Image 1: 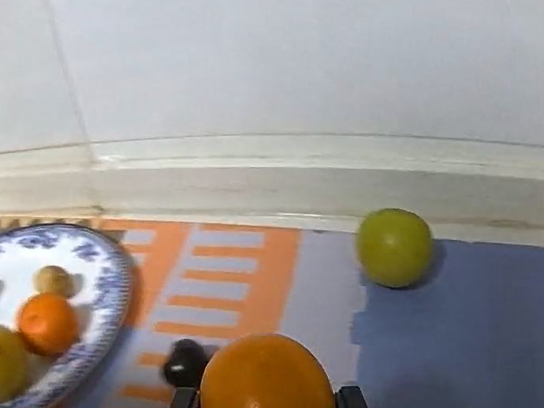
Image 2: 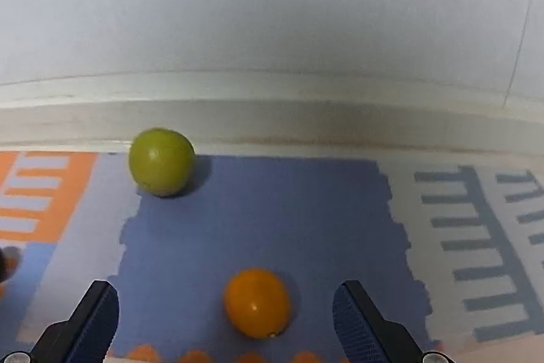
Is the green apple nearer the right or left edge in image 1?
Right
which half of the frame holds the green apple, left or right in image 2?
Left
